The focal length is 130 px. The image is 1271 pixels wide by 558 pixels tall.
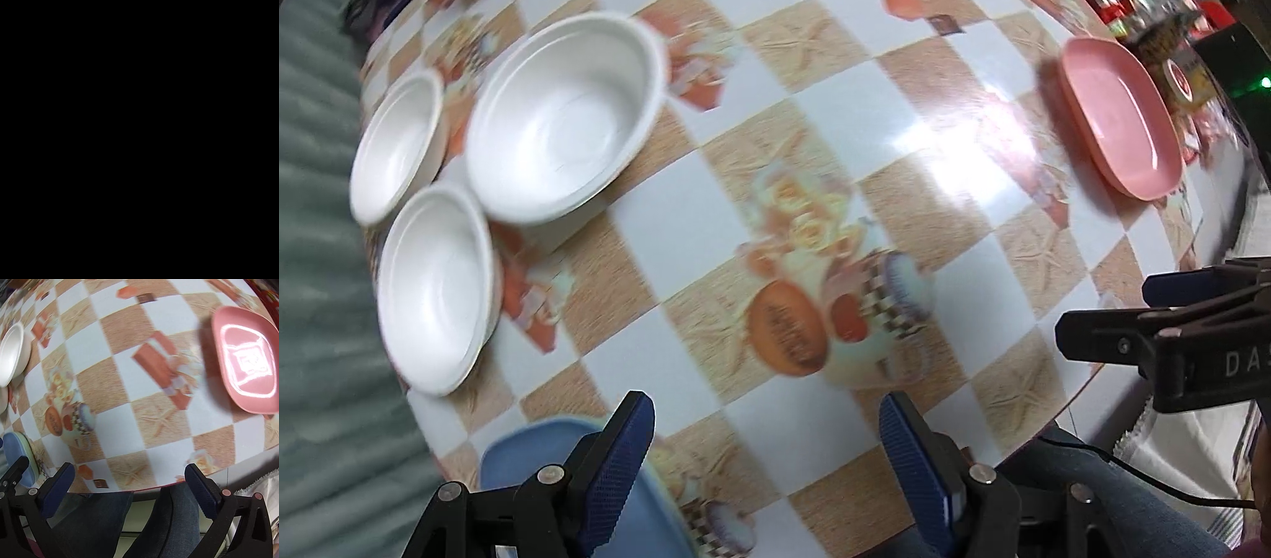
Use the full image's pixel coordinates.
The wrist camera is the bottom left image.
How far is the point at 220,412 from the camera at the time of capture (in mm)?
157

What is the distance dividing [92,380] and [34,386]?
0.14 m

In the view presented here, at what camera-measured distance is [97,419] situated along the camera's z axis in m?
0.19

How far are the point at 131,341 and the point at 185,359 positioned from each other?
0.247 ft

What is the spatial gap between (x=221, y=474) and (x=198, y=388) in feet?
2.50

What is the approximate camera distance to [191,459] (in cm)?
17.8

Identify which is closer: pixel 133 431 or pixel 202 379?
pixel 202 379

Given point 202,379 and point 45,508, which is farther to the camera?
point 202,379

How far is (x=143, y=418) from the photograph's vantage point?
0.18m

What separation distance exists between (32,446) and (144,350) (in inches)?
12.18

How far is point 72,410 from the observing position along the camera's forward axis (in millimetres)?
194

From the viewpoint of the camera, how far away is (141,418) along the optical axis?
0.18 meters

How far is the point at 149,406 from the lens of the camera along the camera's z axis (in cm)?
17.3

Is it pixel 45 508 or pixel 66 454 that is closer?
pixel 45 508

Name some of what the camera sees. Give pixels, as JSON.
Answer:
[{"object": "pink square plate", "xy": [250, 358]}]

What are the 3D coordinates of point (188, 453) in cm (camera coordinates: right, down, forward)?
(7.2, 5.0, 17.8)

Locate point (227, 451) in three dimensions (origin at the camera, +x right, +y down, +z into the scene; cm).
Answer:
(13.6, 4.7, 16.6)

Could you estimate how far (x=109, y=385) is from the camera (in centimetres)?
17.6
